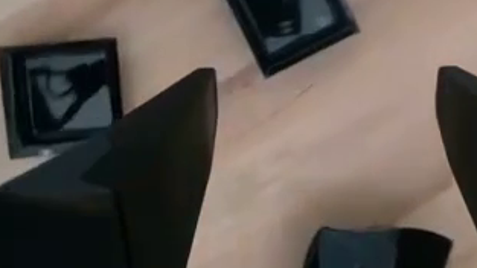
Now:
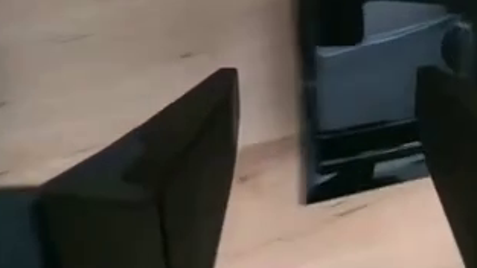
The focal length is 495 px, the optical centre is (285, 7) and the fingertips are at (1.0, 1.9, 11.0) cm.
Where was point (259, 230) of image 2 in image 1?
[255, 117]
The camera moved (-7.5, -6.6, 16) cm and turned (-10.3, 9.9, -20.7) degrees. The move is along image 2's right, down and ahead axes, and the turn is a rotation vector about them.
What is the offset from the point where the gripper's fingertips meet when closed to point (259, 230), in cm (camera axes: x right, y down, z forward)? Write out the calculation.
Match in image 1: (255, 117)
Lens distortion: small
With the camera's turn undone = (255, 117) rotated by (10.3, -9.9, 20.7) degrees = (149, -3)
Shift in y = -3 - 230 = -233 px
Pixels from centre = -3 - 7 = -10 px
Depth = (focal length * move down - pixels from centre * move ahead) / shift = (495 * (-6.6) - (-10) * 16) / (-233) = (-3267 - (-160)) / (-233) = -3107 / (-233) = 13.3 cm
Right of the camera = (x - centre x) * depth / focal length = (259 - 285) * 13.3 / 495 = -0.7 cm
Down from the camera = (y - centre y) * depth / focal length = (230 - 7) * 13.3 / 495 = 6.0 cm
From the fingertips = (right, down, depth) - fingertips = (-0.7, 6.0, 13.3) - (1.0, 1.9, 11.0) = (-1.7, 4.1, 2.3) cm
Between the fingers? no
